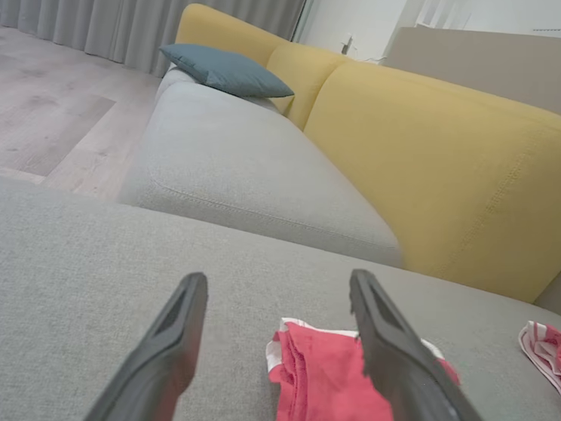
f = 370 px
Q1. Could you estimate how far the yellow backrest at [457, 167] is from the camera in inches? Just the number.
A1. 30.0

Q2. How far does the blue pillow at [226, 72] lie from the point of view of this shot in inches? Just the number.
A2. 64.6

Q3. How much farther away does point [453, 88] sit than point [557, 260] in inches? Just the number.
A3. 7.1

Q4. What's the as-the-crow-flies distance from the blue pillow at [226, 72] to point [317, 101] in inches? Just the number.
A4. 16.0

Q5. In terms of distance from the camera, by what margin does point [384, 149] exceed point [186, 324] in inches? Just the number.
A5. 37.3

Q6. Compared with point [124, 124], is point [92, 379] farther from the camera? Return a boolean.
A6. False

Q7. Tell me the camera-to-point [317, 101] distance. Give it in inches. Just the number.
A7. 64.3

